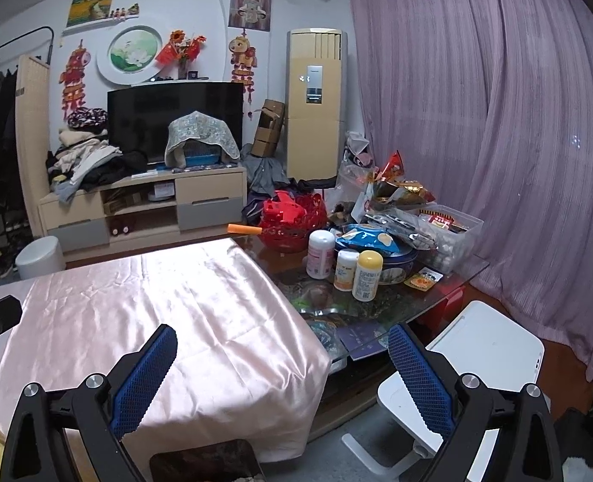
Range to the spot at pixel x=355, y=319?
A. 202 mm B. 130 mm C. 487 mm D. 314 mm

C

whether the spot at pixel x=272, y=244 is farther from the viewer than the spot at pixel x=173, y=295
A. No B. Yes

B

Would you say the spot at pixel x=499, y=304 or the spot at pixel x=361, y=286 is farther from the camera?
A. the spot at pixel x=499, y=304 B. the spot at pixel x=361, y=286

A

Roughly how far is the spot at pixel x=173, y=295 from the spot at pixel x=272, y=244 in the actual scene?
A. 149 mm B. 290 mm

B

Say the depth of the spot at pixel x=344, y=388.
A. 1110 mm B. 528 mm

B

